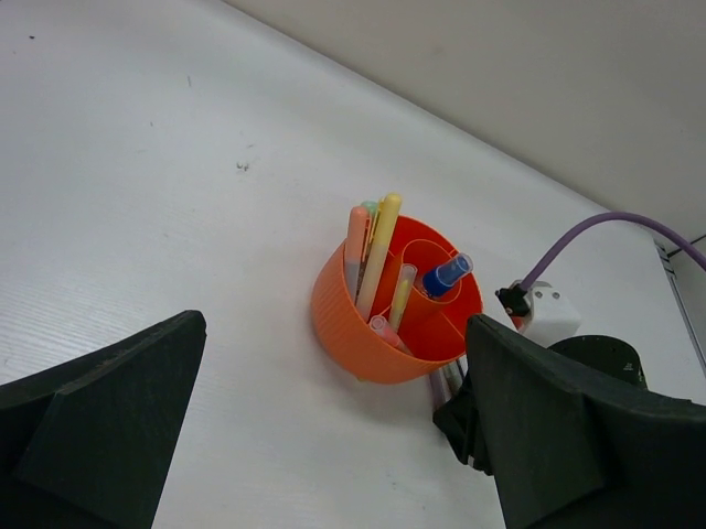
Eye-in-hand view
How far is the surface at x=323, y=117 from me, looking through this camera in centimetres? Just the number. 58.2
How far is the surface at x=230, y=379 from me, looking through this camera in centimetres? Just the number. 36.4
How far is the surface at x=353, y=120 from me, looking through this camera in centimetres? Just the number. 60.6
How far is the surface at x=356, y=507 from me, looking through this camera in centimetres? Just the number. 35.9
How far is the surface at x=42, y=483 from me, looking through this camera in centimetres? Just the number. 7.2
How far is the surface at x=139, y=385 from me, looking through this camera in centimetres? Just the number. 10.5
